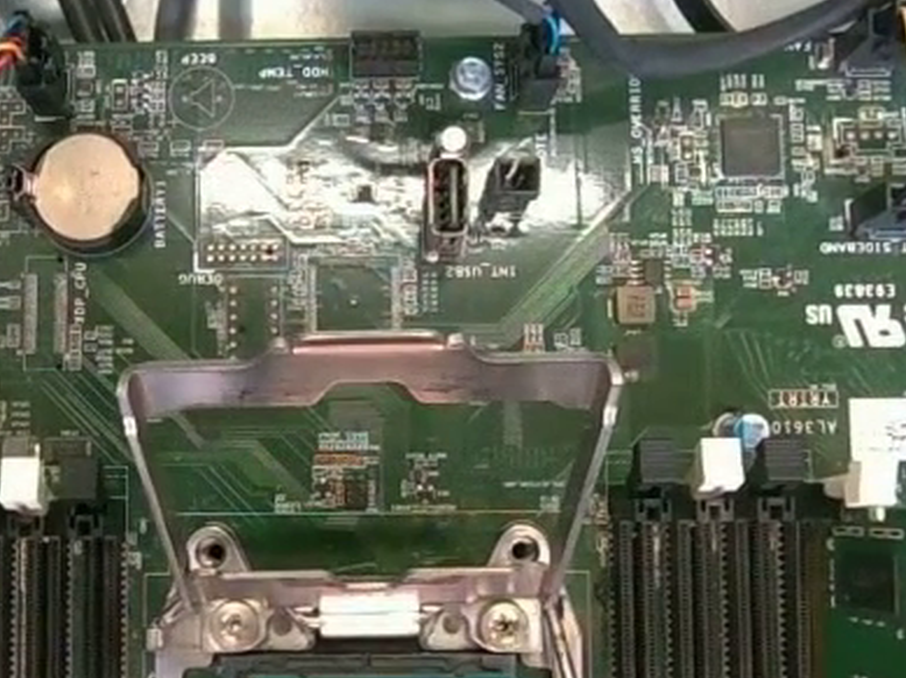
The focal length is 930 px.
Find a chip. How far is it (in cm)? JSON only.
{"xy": [748, 136], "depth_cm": 17.0}
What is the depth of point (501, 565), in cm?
16.4
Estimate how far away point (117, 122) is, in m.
0.173
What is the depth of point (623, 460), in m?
0.167
